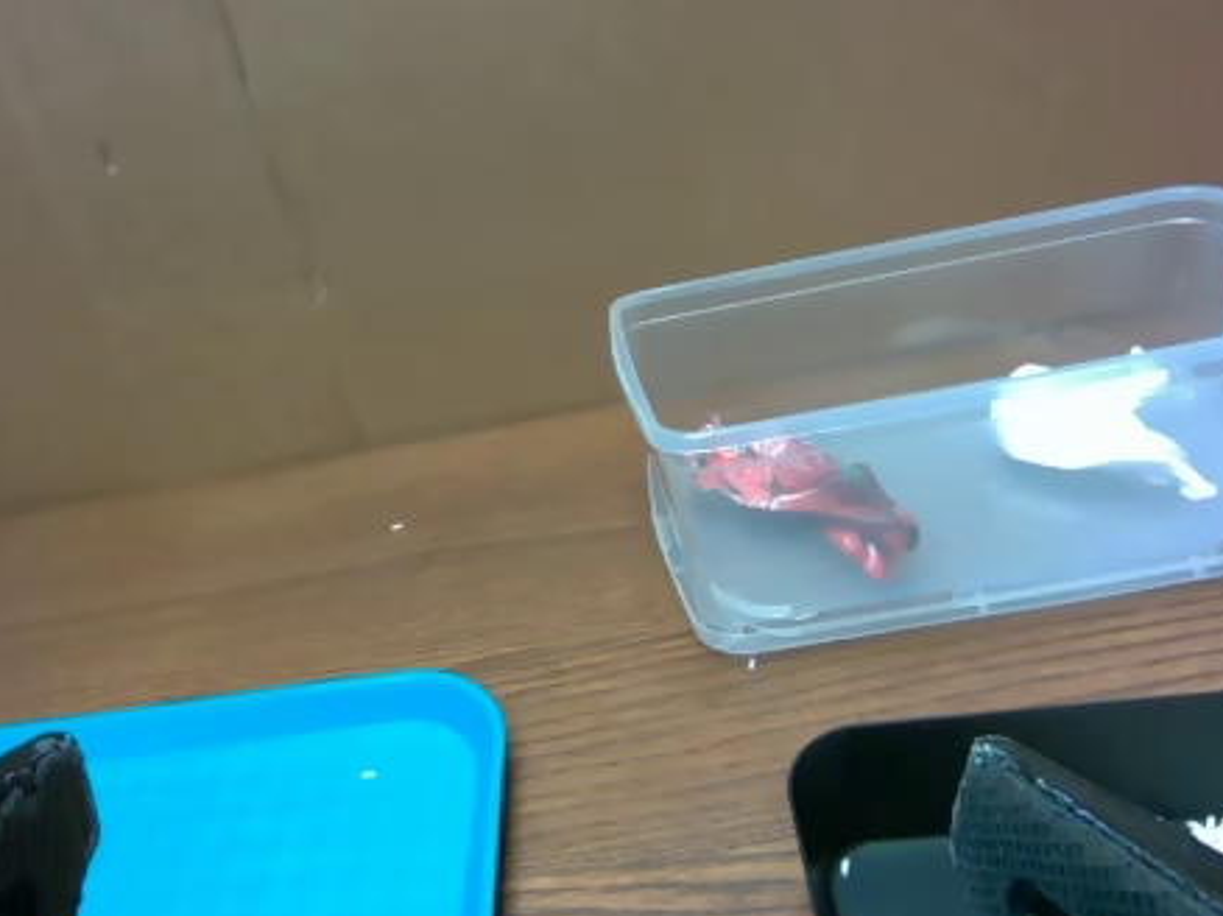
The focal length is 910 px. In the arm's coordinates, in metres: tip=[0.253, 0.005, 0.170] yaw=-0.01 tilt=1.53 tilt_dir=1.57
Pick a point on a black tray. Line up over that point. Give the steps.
Black tray: at (1218, 752)
Spot straight below the gripper: below the picture
Offset right in the picture ≈ 0.174 m
Offset up in the picture ≈ 0.126 m
Picture right, in the arm's axes = (cos(yaw), sin(yaw)) = (cos(-0.01), sin(-0.01)) = (1.000, -0.010)
Picture up, in the arm's axes = (-sin(yaw), cos(yaw)) = (0.010, 1.000)
Move = offset right × picture right + offset up × picture up = 0.174 × (1.000, -0.010) + 0.126 × (0.010, 1.000) = (0.175, 0.124) m
New position = tip + move = (0.253, 0.005) + (0.175, 0.124) = (0.428, 0.129) m
Distance to move = √(0.175² + 0.124²) = 0.214 m
Lined up before the move (within 0.02 m)? 0.214 ≥ 0.02, so no
